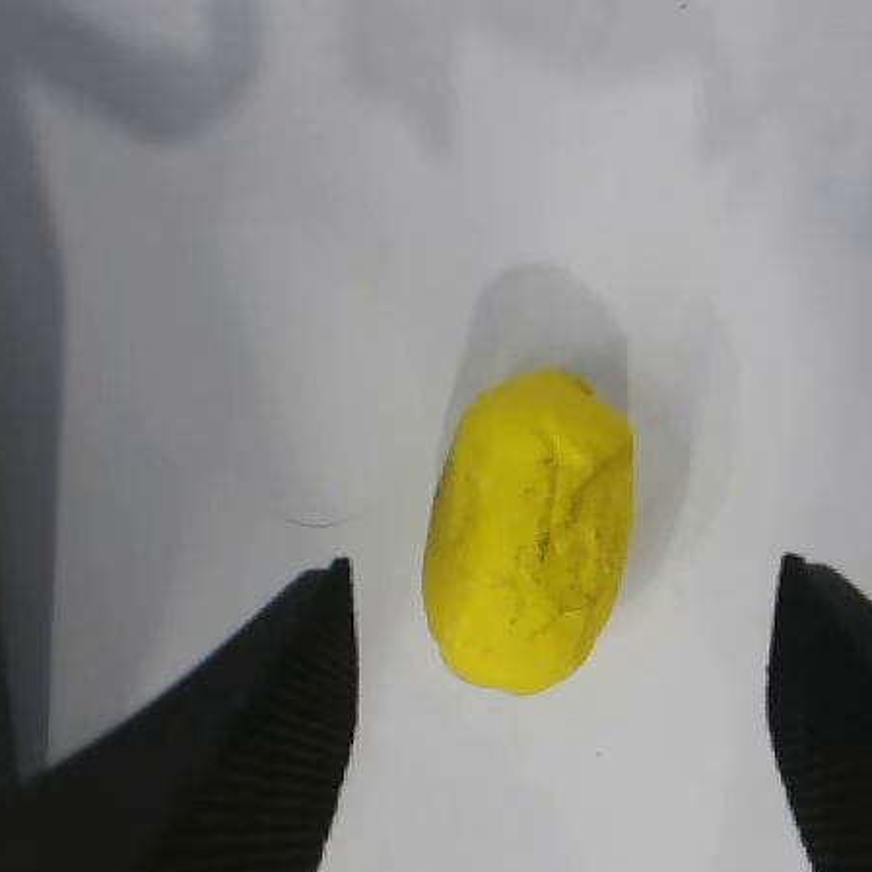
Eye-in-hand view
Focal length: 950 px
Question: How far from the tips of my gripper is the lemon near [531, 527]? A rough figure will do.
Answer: 7 cm

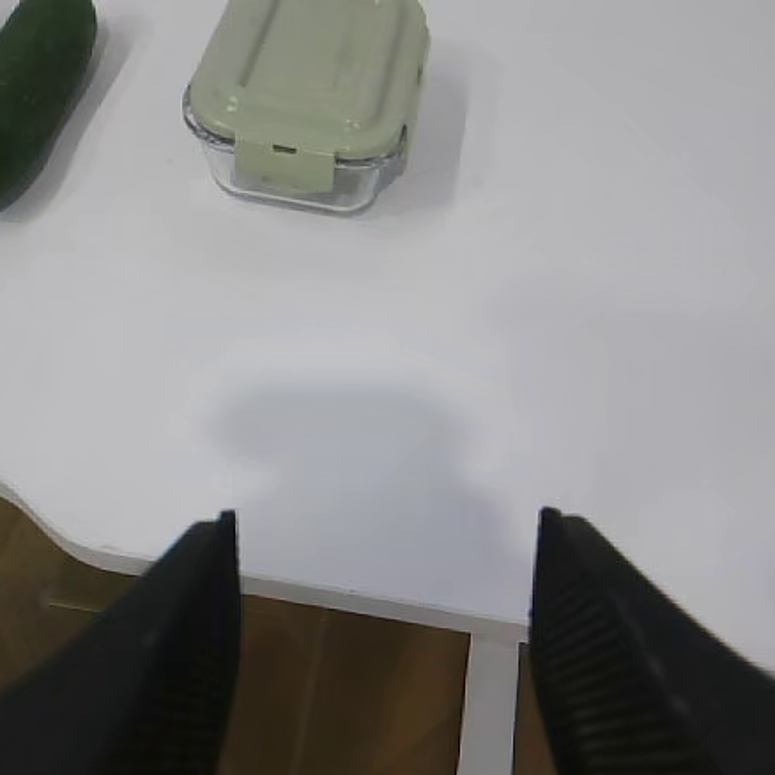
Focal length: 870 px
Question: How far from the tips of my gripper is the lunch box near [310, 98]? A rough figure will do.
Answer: 33 cm

